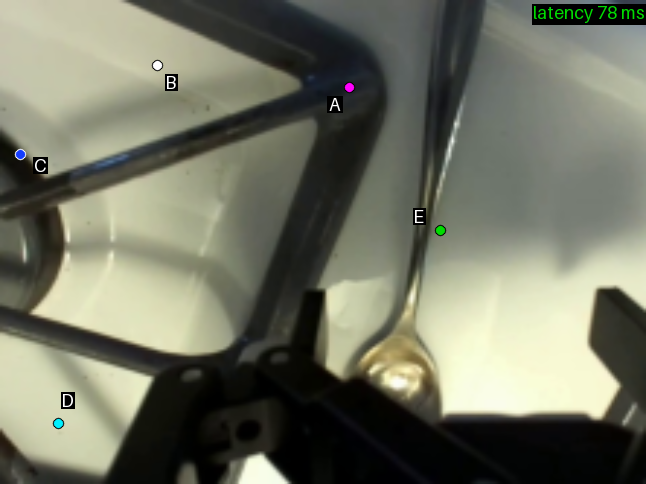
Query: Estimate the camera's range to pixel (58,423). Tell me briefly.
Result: Looking through the camera, pixel (58,423) is about 0.223 m away.
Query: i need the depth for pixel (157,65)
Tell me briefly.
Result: The depth of pixel (157,65) is 0.185 m.
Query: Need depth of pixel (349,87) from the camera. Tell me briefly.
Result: The estimated depth of pixel (349,87) from the camera is 0.157 m.
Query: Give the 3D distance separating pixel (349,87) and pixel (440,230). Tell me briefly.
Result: The distance from pixel (349,87) to pixel (440,230) is 0.062 m.
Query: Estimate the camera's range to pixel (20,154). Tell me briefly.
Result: In camera coordinates, pixel (20,154) has a depth of 0.185 m.
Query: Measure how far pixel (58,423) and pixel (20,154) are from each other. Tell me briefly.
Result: A straight line from pixel (58,423) to pixel (20,154) would be 0.115 m long.
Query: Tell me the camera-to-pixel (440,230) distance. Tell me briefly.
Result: Pixel (440,230) appears at a camera distance of 0.181 m.
